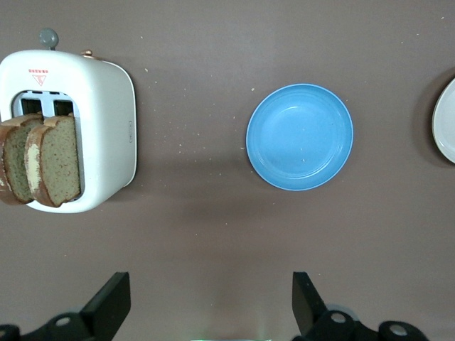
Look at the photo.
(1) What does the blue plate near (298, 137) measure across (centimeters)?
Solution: I'd say 20.1 cm.
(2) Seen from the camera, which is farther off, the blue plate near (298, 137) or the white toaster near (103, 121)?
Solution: The blue plate, it's more distant.
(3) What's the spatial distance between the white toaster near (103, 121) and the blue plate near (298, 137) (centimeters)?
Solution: The distance is about 33.8 cm.
